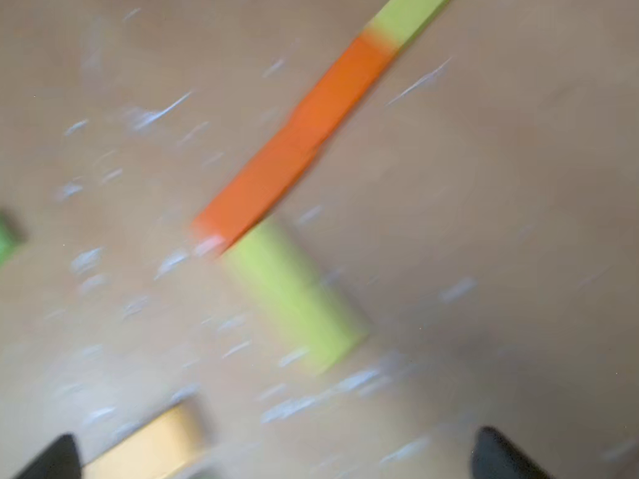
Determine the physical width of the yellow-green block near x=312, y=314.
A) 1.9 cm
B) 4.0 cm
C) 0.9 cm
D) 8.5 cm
B)
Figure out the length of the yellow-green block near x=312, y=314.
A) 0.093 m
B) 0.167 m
A)
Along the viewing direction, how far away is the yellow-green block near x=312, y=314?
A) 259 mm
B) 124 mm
A)
